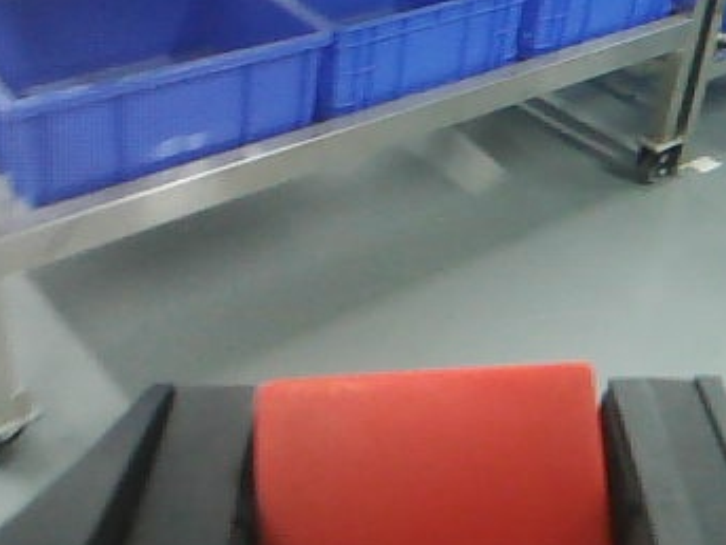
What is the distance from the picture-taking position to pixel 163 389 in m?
0.110

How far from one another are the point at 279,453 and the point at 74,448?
1.423 metres

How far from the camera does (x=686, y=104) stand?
2.124 meters

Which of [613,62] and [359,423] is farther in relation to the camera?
[613,62]

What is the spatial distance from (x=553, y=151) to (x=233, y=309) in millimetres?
898

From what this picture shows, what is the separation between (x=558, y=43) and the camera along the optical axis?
1817 millimetres

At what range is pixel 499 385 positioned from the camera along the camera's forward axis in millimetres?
108

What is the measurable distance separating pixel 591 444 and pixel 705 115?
256.0 cm

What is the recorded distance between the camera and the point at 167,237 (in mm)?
1941

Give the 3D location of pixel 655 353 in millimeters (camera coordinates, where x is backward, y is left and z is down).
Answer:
(-1754, -496, 139)

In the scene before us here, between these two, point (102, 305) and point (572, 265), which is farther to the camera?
point (572, 265)

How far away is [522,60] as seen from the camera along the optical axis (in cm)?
179.4

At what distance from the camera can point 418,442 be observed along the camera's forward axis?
0.346 ft

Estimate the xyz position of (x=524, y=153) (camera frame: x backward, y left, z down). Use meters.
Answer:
(-2.296, -0.361, -0.265)

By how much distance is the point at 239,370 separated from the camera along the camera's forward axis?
1.663 meters

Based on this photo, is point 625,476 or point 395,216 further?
point 395,216

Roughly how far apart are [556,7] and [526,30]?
6.6 cm

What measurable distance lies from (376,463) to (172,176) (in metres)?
1.336

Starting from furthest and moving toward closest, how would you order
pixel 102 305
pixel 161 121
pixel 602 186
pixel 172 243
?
1. pixel 602 186
2. pixel 172 243
3. pixel 102 305
4. pixel 161 121

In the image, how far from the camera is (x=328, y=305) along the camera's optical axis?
5.937ft

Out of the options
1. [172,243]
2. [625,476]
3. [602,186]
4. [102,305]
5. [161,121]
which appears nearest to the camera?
[625,476]

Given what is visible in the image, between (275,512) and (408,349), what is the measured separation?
1633 mm

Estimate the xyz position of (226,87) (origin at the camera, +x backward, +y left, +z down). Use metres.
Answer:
(-1.407, 0.183, -0.249)
